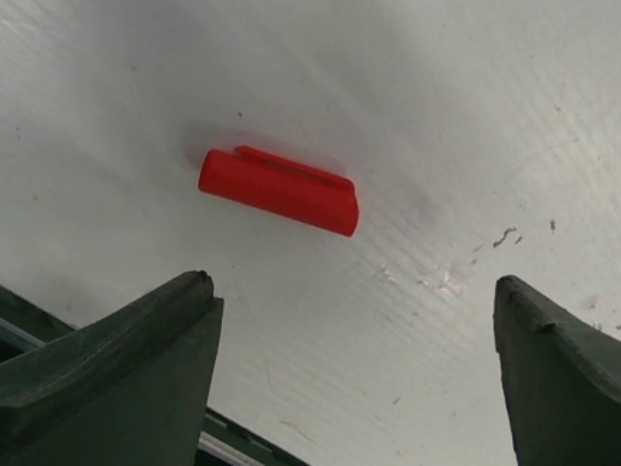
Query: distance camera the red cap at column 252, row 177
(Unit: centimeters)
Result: Close to 15.5cm.
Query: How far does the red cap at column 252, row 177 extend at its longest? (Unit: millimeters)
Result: around 42mm
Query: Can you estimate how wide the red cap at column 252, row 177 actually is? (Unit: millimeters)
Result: Just about 14mm.
